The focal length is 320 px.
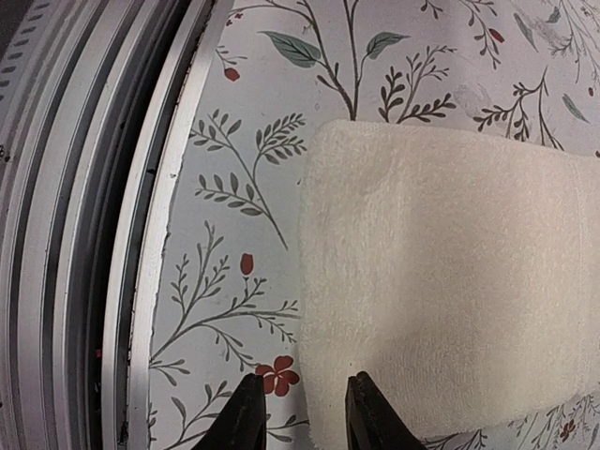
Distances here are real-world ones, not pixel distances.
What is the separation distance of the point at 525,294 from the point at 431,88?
10.7 cm

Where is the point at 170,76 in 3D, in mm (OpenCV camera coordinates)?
(-66, -73, 140)

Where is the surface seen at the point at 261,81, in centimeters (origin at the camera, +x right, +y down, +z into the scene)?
(-1.9, -6.5, 13.7)

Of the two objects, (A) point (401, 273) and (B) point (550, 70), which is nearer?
(A) point (401, 273)

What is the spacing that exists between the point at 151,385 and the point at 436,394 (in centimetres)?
12.4

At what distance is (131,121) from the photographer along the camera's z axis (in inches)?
5.46

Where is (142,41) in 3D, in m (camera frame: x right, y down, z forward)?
(-0.087, -0.099, 0.140)

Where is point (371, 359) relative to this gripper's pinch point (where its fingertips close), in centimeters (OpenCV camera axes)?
(2.6, 0.1, 2.1)

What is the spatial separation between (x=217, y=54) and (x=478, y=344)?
17.9cm

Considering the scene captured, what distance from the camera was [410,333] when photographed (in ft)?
0.380

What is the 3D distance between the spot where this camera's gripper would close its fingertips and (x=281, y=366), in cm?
3.2

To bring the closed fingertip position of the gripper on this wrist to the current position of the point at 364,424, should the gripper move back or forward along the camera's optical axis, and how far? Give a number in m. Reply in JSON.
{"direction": "back", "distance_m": 0.022}

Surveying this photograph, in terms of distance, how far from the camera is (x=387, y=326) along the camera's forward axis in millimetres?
116

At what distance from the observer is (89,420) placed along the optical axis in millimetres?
127

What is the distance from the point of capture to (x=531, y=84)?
0.141 m

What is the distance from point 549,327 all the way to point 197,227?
17.0 cm

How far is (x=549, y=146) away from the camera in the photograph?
0.137m

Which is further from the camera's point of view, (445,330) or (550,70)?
(550,70)

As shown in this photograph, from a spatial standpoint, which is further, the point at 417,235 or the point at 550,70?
the point at 550,70

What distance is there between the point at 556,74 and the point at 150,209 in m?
0.247

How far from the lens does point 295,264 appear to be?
0.128 m

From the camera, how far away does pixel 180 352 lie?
4.84 inches

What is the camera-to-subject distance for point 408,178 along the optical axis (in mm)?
124

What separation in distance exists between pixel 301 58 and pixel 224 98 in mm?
41

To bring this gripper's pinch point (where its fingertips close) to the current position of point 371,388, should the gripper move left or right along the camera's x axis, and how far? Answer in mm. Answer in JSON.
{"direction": "right", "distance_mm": 18}
